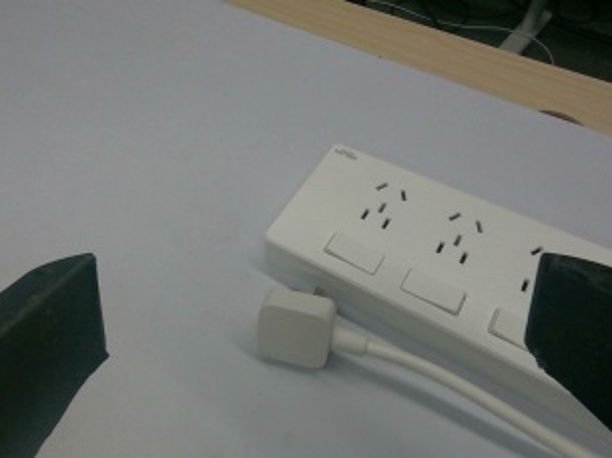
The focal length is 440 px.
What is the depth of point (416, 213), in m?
0.246
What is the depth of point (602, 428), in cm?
19.1
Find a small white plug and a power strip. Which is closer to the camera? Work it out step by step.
Small white plug: pixel (297, 314), depth ≈ 20.3 cm
Power strip: pixel (418, 256), depth ≈ 23.0 cm
Compare the depths: 20.3 < 23.0
Answer: small white plug
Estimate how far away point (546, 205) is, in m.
0.274
